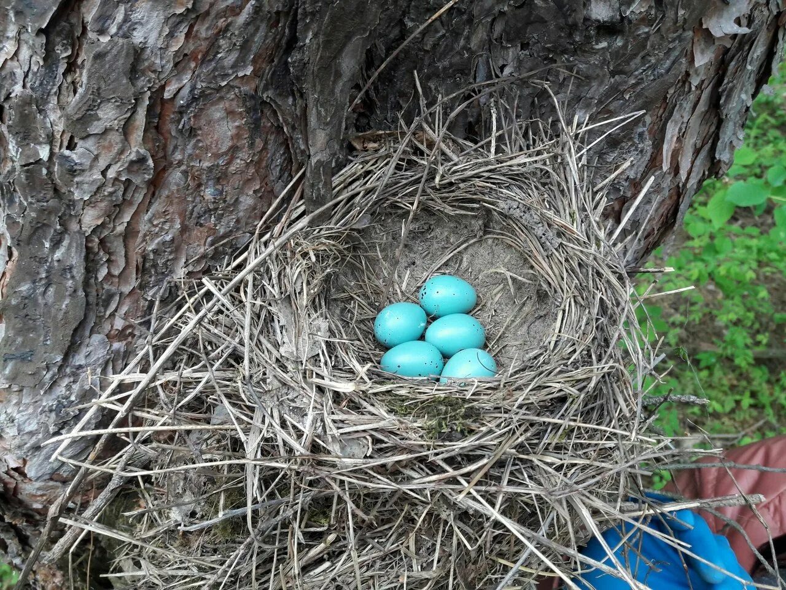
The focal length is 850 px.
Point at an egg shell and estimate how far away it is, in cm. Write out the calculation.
Pixel: (412, 359)
Edges: (381, 360), (442, 359)
Size in pixels = √((442 - 381)² + (360 - 359)²) = 61 px
Actual size ≈ 2.6 cm
Depth = focal length × actual size / size in pixels = 850 × 2.6 / 61 = 36.2 cm
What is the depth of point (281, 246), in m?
0.340
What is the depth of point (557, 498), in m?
0.292
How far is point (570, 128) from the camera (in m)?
0.349
